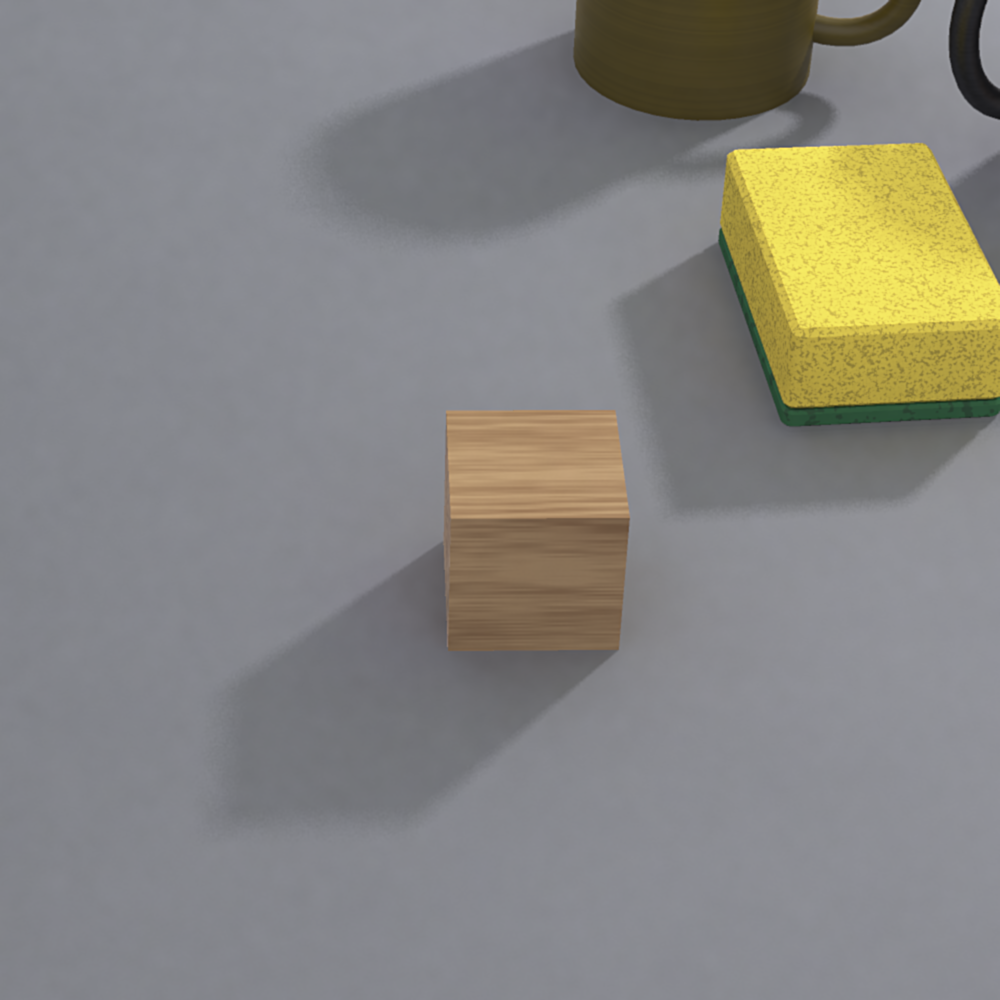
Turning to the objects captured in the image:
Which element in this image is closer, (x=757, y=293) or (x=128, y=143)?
(x=757, y=293)

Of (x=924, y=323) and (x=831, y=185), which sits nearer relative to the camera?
(x=924, y=323)

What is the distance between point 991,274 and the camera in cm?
70.0

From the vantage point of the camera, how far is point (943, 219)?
0.722m

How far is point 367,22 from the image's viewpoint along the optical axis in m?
0.881

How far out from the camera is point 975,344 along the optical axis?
0.684 metres

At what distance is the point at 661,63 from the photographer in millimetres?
821

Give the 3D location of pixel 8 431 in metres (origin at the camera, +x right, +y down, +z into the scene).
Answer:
(-0.141, -0.020, 0.684)

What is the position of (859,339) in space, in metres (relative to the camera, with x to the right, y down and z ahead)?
(0.102, -0.046, 0.678)

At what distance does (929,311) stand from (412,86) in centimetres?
24.2

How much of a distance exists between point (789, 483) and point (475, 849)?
167 millimetres

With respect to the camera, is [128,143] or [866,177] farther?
[128,143]

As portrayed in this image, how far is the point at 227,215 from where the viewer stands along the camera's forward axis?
0.776 m

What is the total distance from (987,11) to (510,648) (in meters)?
0.405

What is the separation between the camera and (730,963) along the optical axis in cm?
53.9

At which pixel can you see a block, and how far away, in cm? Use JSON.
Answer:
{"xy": [534, 530], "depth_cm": 59.3}

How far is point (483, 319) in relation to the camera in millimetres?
734

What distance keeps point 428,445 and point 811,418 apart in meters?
0.112
